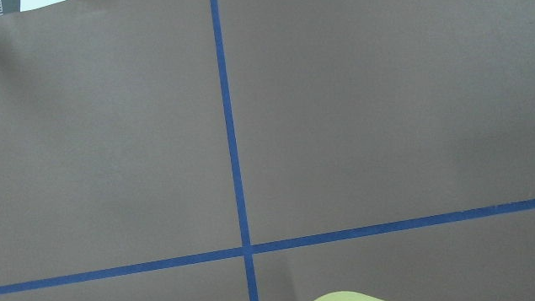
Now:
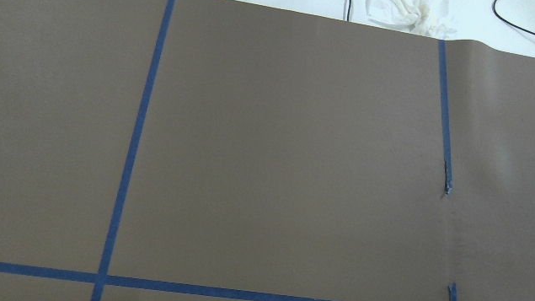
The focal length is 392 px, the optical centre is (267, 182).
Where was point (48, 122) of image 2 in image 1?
[152, 129]
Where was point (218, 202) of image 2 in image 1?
[329, 147]
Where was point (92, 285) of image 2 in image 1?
[241, 258]
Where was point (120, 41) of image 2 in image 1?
[184, 31]
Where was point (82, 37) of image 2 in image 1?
[151, 42]
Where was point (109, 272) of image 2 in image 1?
[252, 243]
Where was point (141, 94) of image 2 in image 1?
[220, 73]
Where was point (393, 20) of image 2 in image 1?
out of view
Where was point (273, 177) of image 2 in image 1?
[375, 103]
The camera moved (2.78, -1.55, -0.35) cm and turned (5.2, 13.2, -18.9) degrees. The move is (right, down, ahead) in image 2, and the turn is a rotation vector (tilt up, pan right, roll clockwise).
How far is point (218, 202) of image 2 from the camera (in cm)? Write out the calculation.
Match in image 1: (329, 147)
Lens distortion: small
With the camera's turn undone = (329, 147) rotated by (-5.2, -13.2, 18.9) degrees = (242, 189)
Shift in x = 242 - 218 = 24 px
Pixels from centre = 242 - 267 = -25 px
Depth = (focal length · move right - pixels from centre · move ahead) / shift = (392 · 2.78 - (-25) · (-0.35)) / 24 = (1089.76 - 8.75) / 24 = 1081.01 / 24 = 45.0 cm
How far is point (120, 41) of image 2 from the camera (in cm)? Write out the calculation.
Match in image 1: (184, 31)
Lens distortion: small
With the camera's turn undone = (184, 31) rotated by (-5.2, -13.2, 18.9) degrees = (141, 28)
Shift in x = 141 - 120 = 21 px
Pixels from centre = 141 - 267 = -126 px
Depth = (focal length · move right - pixels from centre · move ahead) / shift = (392 · 2.78 - (-126) · (-0.35)) / 21 = (1089.76 - 44.1) / 21 = 1045.66 / 21 = 49.8 cm
